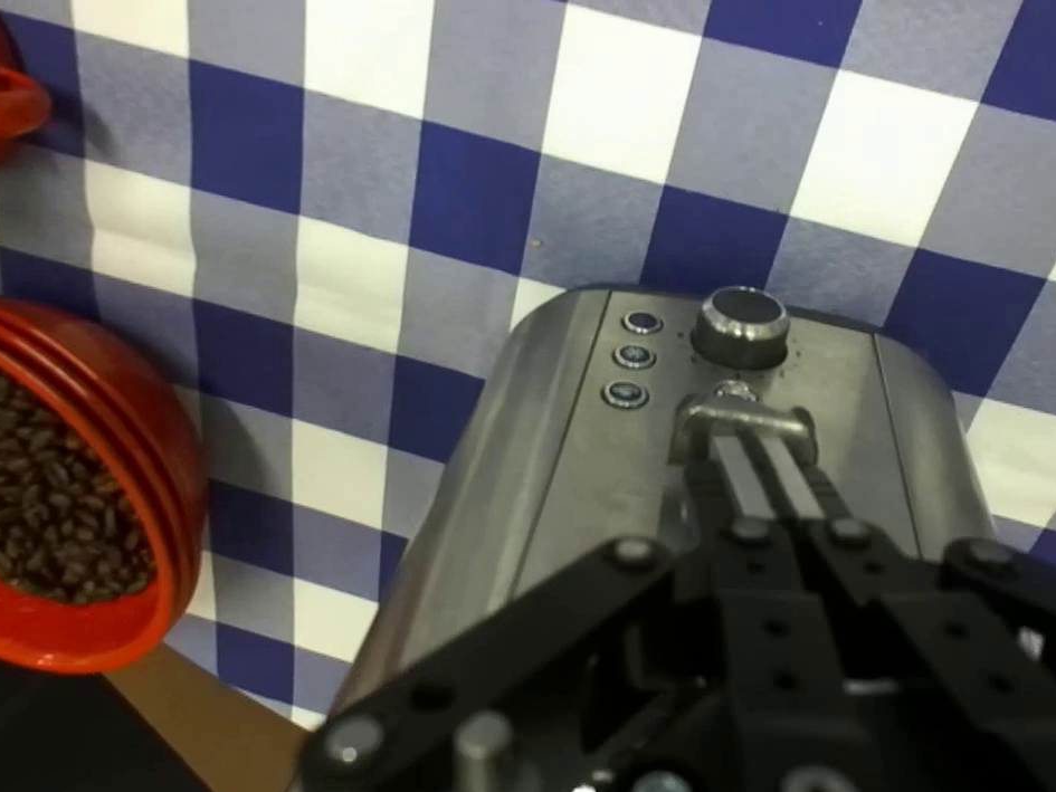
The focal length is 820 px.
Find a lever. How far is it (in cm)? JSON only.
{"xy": [744, 420], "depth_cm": 18.4}
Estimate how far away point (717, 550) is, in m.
0.125
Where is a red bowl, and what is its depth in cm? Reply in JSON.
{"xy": [141, 403], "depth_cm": 28.5}
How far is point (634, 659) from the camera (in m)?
0.121
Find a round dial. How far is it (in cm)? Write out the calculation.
Pixel: (741, 330)
Opposite edges: (696, 322), (788, 334)
Size in the image = sqrt((788 - 696)^2 + (334 - 322)^2) = 93 px
Physical size: about 2.5 cm
Distance = focal length * physical size / size in the image = 820 * 2.5 / 93 = 22.0 cm
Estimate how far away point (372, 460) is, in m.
0.335
